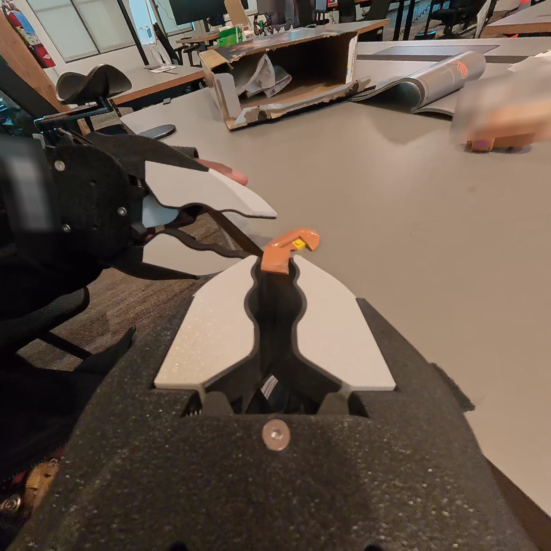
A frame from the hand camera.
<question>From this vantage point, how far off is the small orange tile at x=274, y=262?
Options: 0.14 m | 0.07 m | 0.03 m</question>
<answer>0.14 m</answer>
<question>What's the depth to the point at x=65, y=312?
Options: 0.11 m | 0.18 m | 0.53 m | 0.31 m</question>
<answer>0.31 m</answer>
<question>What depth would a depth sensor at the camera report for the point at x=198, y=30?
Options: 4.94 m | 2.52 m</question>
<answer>4.94 m</answer>
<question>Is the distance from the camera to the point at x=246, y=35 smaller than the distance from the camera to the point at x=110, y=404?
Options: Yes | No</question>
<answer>No</answer>
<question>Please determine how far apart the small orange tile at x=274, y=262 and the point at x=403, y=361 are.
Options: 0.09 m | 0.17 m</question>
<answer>0.09 m</answer>
